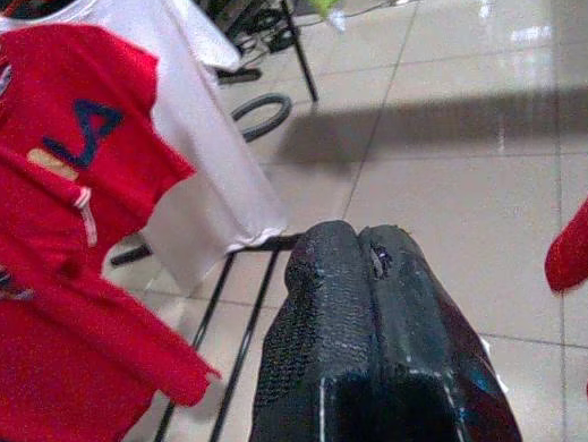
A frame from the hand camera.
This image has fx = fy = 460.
Query: Find the distance between the point at x=100, y=292 and the camera. Tell me briefly.
Result: Depth: 65.5 cm.
Query: The point at x=240, y=222 or the point at x=491, y=384: which one is nearer the camera? Tell me briefly.
Result: The point at x=491, y=384 is nearer the lens.
Query: Find out if the point at x=161, y=431 is farther than 73 cm from the camera
Return a boolean.
Result: True
Query: Please compare the point at x=321, y=299 and the point at x=41, y=152 and say which is nearer to the camera. Tell me briefly.
Result: It's the point at x=321, y=299.
Query: Depth to the point at x=392, y=339, please. Tell me briefly.
Result: Estimated at 6.1 cm.
